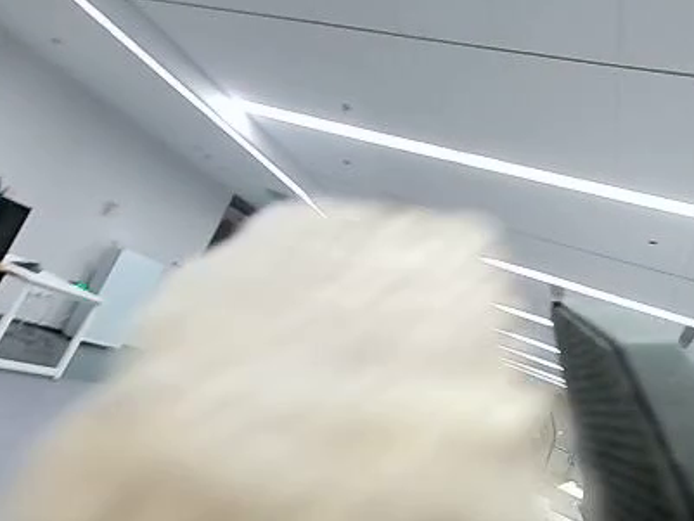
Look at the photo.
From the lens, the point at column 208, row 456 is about 7.5 centimetres away.
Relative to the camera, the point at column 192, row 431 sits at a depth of 7.7 centimetres.
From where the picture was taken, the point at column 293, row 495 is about 7.1 centimetres away.
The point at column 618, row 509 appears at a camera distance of 6.4 centimetres.
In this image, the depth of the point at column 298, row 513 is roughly 6.9 centimetres.
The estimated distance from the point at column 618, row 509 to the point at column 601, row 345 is 2.2 centimetres.
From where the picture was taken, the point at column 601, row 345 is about 7.1 centimetres away.
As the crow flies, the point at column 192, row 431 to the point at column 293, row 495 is 1.8 centimetres.
